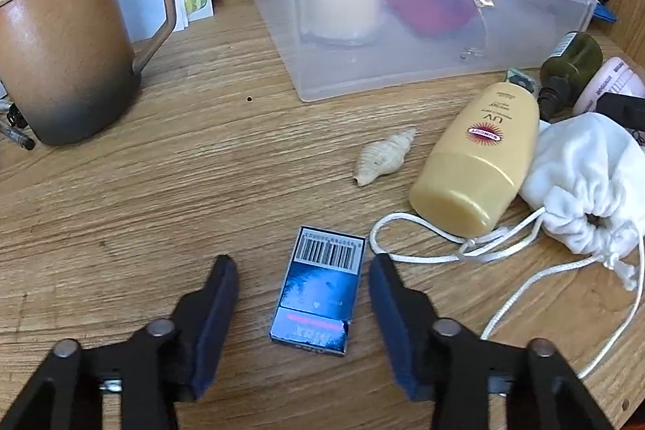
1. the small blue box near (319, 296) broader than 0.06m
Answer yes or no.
No.
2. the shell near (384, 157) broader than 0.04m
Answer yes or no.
No.
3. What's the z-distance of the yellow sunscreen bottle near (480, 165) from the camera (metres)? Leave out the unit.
0.125
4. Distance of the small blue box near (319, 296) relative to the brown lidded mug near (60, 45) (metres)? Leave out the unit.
0.167
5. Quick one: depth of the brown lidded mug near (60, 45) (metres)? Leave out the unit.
0.124
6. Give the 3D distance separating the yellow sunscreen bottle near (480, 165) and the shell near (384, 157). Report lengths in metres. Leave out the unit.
0.043
